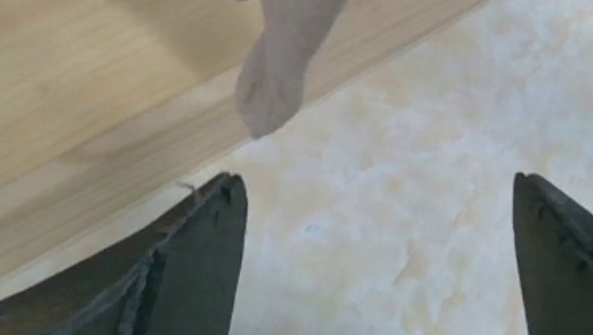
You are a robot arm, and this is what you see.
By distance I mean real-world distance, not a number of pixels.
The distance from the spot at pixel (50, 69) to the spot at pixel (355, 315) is 229mm.
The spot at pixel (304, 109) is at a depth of 415mm.
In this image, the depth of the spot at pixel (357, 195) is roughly 390mm.
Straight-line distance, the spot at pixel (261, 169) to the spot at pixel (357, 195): 56mm.
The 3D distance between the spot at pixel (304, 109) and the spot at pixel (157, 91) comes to 87mm.
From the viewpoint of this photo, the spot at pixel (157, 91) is 416mm away.
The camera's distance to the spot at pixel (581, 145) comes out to 405mm.
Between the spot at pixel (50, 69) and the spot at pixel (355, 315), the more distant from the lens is the spot at pixel (50, 69).
